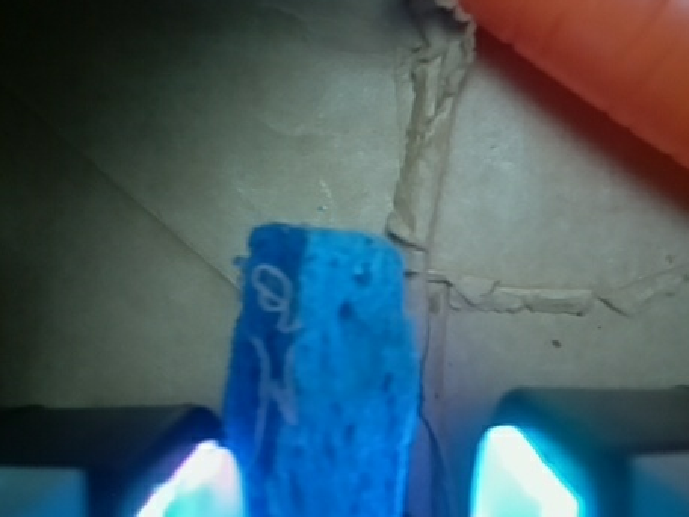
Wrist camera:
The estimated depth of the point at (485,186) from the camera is 0.082 metres.
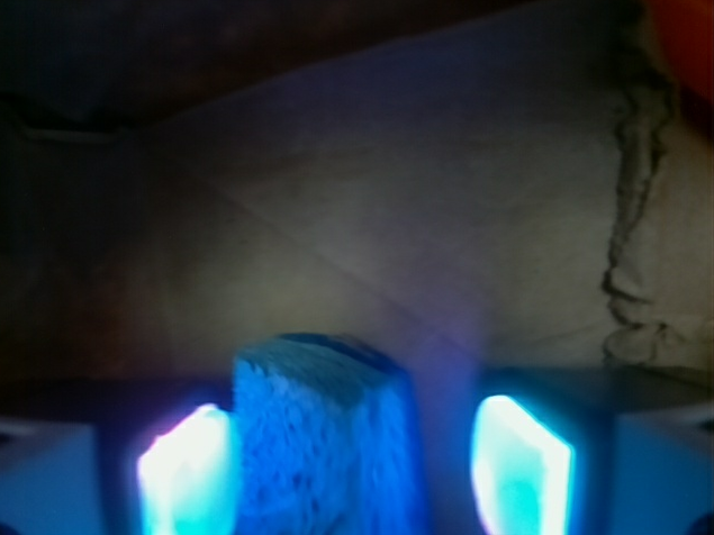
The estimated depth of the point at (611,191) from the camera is 0.066 metres.
